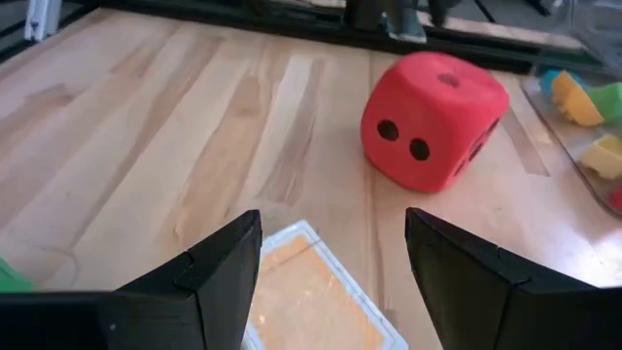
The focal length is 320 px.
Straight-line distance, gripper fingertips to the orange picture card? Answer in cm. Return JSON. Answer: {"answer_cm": 7.6}
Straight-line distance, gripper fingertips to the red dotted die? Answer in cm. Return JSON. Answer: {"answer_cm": 13.1}
